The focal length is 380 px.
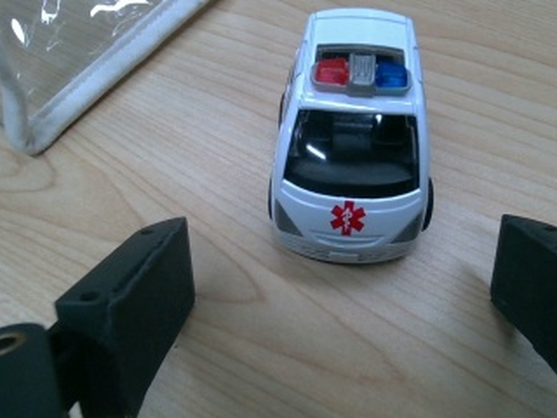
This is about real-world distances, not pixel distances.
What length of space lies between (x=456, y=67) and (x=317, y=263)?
9.6 centimetres

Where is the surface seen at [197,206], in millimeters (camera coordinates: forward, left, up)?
(119, 24, 1)

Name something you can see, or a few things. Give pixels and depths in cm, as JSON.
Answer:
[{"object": "toy ambulance", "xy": [348, 138], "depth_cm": 8.9}]

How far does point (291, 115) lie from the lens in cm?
8.8

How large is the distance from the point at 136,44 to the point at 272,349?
0.396 ft

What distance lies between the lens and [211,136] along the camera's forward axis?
132mm

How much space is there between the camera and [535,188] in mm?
112

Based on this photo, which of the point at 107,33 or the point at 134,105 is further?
the point at 107,33

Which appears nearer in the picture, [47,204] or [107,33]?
[47,204]

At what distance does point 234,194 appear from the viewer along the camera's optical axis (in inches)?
4.71

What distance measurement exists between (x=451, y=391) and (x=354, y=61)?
0.081 meters

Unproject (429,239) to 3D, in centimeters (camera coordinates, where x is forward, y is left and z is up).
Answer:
(10.7, -4.4, -0.9)

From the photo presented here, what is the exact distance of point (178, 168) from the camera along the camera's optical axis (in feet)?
0.414

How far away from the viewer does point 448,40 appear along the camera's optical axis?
0.147 meters

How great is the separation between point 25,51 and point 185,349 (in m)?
0.139

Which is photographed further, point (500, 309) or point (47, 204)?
point (47, 204)

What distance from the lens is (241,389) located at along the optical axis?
0.304 feet

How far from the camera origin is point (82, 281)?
6.4cm
